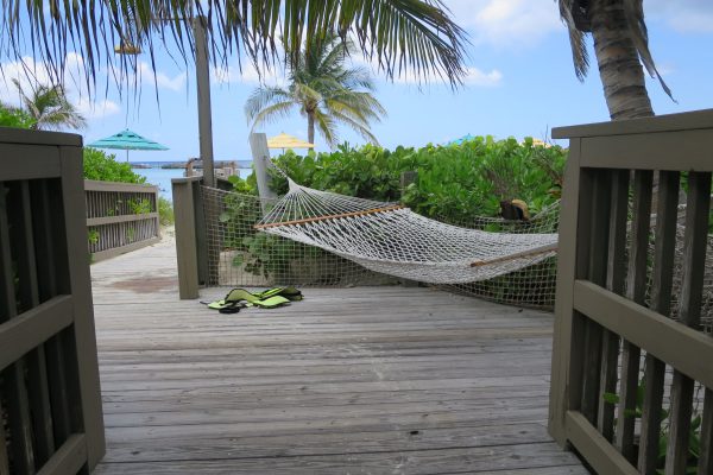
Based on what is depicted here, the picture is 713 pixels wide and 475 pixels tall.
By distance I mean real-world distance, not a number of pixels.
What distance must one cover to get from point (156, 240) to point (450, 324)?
513cm

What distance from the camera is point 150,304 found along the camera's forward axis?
3.32m

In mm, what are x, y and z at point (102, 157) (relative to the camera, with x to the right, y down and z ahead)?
(-2959, -936, 6715)

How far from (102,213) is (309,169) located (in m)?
2.54

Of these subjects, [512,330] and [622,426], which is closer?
[622,426]

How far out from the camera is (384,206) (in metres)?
3.39

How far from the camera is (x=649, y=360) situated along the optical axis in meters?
1.13

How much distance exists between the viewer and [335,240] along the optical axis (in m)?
3.10

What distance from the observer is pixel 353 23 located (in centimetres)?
208

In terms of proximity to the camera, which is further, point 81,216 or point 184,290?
point 184,290

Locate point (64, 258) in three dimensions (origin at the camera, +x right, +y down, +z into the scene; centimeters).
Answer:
(-65, 5, 128)

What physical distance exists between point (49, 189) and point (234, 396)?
93 centimetres

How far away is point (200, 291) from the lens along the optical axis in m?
3.66

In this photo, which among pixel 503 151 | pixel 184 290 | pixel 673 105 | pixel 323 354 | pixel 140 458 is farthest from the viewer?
pixel 503 151

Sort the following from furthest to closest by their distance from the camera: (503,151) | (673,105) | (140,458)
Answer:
(503,151)
(673,105)
(140,458)

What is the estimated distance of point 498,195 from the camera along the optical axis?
11.3ft

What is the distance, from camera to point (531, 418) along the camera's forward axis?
1.72 meters

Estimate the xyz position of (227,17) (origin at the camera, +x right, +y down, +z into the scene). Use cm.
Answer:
(-36, -62, 163)

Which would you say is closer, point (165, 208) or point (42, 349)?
point (42, 349)

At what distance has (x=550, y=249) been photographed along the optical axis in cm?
236

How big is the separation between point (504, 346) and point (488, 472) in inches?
43.1

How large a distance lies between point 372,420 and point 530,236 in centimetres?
140

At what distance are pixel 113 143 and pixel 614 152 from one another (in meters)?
15.9
